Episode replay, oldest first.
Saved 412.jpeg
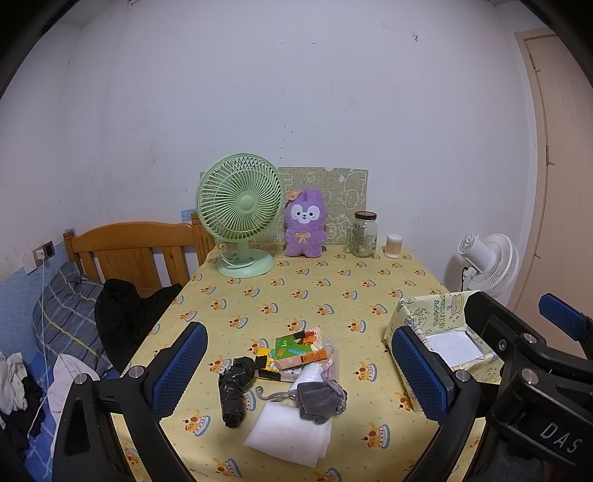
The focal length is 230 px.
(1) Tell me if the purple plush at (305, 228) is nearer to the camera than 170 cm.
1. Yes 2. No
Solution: 1
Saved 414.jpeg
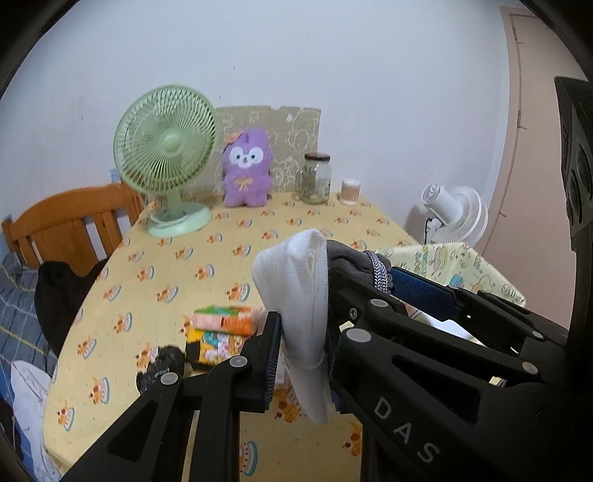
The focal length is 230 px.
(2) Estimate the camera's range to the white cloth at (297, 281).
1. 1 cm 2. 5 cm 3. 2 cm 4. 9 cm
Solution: 4
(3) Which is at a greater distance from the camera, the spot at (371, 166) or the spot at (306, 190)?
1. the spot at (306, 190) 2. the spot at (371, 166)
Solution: 2
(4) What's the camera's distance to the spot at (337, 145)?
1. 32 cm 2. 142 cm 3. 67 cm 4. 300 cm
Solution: 3
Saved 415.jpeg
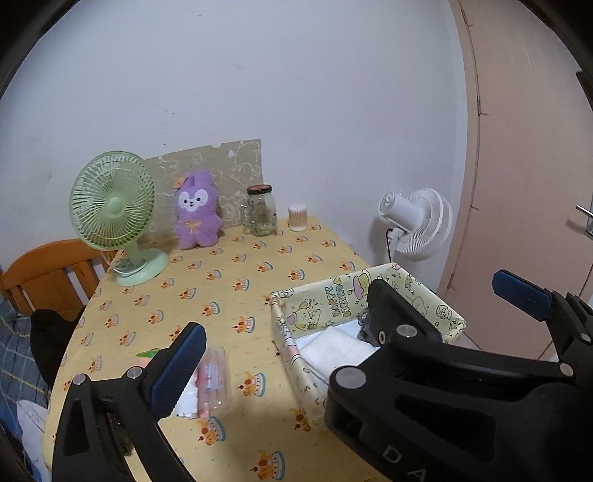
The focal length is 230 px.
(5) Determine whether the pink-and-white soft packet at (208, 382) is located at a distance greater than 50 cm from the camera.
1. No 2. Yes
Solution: 1
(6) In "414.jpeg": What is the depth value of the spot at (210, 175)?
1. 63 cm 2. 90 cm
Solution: 1
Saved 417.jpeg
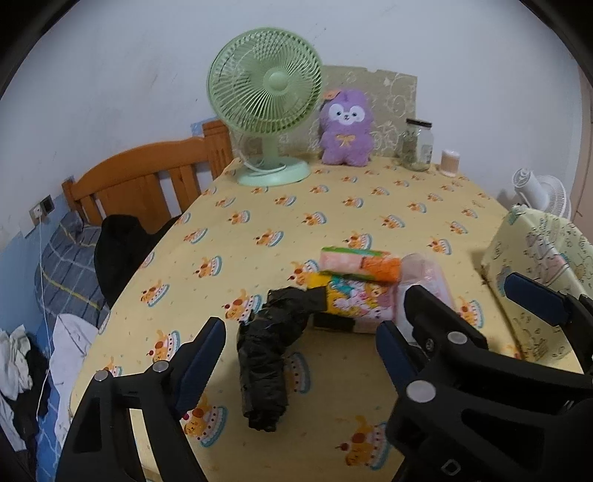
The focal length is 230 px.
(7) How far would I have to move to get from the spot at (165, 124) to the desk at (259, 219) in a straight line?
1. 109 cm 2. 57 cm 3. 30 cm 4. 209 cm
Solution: 2
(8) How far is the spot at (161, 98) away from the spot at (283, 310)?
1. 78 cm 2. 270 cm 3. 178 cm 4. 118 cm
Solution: 1
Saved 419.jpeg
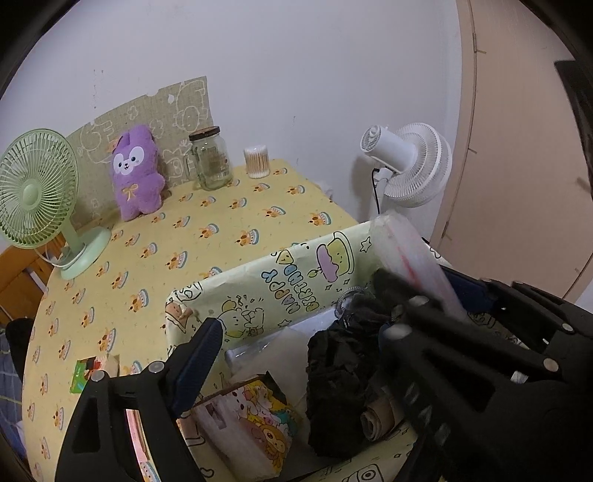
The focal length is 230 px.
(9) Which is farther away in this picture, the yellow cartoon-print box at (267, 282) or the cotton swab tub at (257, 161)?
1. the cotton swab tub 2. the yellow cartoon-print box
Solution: 1
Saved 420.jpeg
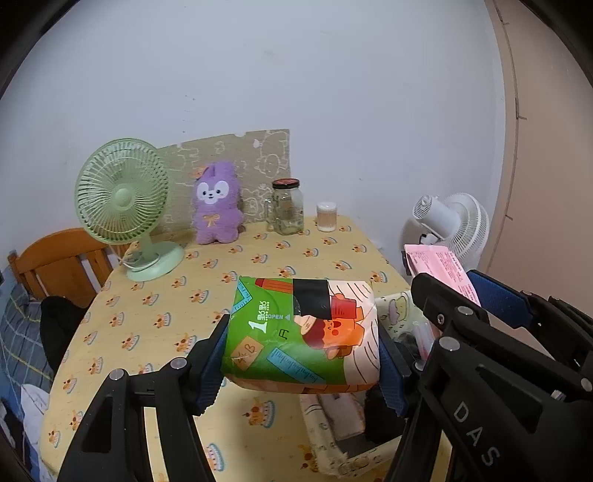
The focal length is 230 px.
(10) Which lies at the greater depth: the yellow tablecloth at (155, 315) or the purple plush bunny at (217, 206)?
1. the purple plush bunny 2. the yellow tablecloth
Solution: 1
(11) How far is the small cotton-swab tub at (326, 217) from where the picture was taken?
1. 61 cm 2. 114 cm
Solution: 1
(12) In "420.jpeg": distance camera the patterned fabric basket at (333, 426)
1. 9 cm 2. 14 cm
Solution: 2
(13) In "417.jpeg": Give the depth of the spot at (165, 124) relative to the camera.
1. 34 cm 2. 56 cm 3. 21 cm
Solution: 2
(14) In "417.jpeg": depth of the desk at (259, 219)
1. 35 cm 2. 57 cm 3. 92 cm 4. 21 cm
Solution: 1
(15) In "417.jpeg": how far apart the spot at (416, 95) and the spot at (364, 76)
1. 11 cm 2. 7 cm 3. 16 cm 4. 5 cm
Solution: 3
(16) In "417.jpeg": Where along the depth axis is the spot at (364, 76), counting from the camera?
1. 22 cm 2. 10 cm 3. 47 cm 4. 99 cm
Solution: 3
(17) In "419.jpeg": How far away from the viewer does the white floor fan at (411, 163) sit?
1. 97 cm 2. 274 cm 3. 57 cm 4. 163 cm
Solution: 3
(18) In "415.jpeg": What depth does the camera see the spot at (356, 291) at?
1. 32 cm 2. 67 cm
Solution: 1
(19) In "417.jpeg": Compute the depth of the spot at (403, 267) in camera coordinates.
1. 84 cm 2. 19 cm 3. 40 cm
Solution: 2
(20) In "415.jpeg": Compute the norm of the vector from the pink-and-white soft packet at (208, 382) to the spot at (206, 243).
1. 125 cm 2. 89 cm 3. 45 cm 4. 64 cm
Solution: 3
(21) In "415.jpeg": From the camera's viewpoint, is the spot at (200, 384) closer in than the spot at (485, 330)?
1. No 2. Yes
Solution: 2
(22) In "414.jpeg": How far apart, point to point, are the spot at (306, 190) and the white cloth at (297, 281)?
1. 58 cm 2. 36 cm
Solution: 1
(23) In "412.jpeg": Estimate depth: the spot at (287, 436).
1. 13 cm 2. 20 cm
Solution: 2
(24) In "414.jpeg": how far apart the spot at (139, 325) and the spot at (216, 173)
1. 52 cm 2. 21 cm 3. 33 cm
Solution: 1
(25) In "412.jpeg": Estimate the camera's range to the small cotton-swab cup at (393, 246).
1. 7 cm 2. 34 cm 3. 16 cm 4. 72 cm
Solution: 4
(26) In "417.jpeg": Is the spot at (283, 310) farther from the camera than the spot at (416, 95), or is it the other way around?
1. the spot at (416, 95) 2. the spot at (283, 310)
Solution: 1
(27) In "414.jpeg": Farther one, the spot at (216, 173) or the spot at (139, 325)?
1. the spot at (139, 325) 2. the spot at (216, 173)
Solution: 2
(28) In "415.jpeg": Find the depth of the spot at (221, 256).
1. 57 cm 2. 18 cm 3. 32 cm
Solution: 1
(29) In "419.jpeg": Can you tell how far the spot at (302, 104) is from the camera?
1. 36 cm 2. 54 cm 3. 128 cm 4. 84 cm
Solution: 2
